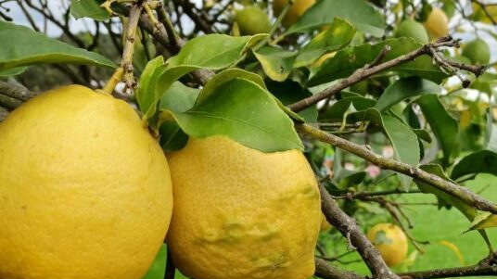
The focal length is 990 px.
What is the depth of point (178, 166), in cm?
51.2
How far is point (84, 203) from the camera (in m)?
0.453
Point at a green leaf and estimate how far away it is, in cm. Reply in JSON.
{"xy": [240, 118], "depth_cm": 46.1}
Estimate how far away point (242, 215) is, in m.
0.510
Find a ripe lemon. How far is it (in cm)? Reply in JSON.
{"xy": [242, 216], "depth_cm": 51.0}
